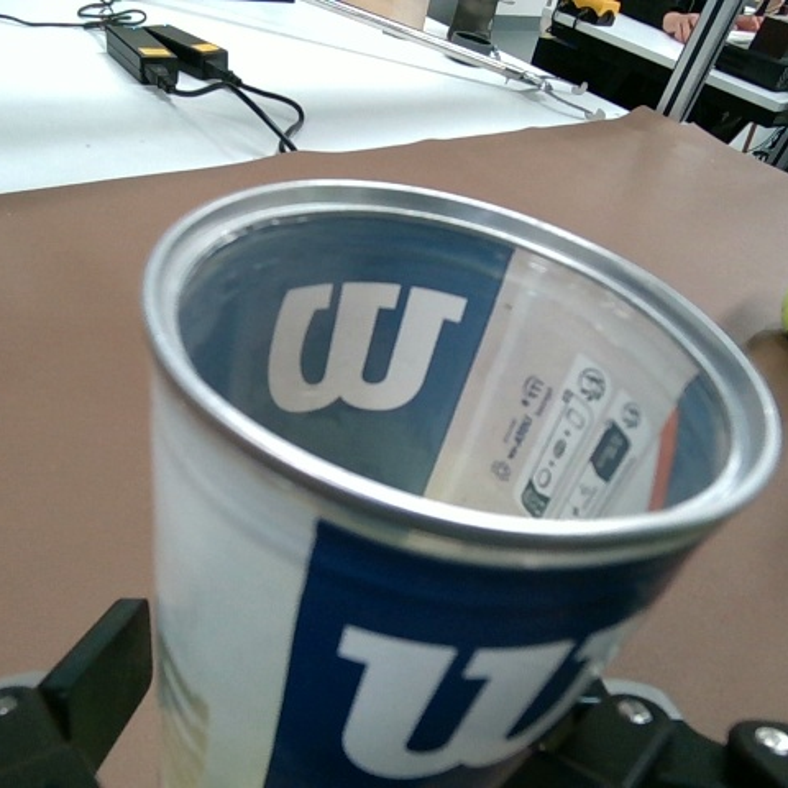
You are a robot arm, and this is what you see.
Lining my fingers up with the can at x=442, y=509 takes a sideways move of 0.018 m right.
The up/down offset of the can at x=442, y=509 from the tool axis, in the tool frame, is 0.058 m up.
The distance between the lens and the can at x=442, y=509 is 0.072 m.
